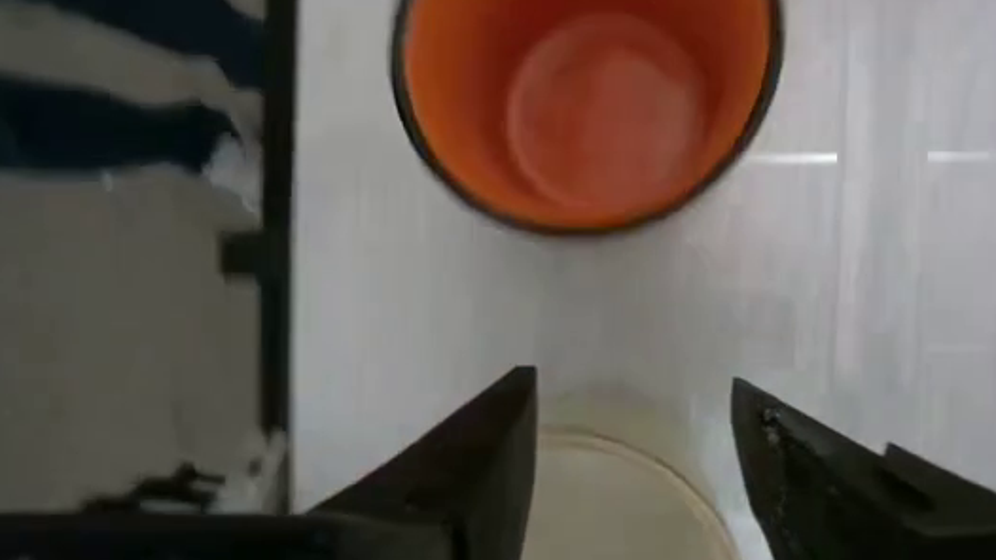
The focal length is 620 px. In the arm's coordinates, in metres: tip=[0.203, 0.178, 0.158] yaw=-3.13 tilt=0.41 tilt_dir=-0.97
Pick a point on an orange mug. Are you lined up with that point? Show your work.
Orange mug: pixel (587, 50)
Where the gripper would land: (680, 319)
Offset right in the image ≈ -0.038 m
Offset up in the image ≈ 0.113 m
Image right, in the arm's axes = (cos(yaw), sin(yaw)) = (cos(-3.13), sin(-3.13)) = (-1.000, -0.012)
Image up, in the arm's axes = (-sin(yaw), cos(yaw)) = (0.012, -1.000)
Move = offset right · image right + offset up · image up = -0.038 · (-1.000, -0.012) + 0.113 · (0.012, -1.000) = (0.039, -0.113) m
Goal = tip + move = (0.203, 0.178) + (0.039, -0.113) = (0.242, 0.065) m
Length of the move = √(0.039² + (-0.113)²) = 0.120 m
Lined up (within 0.02 m)? 0.120 ≥ 0.02, so no
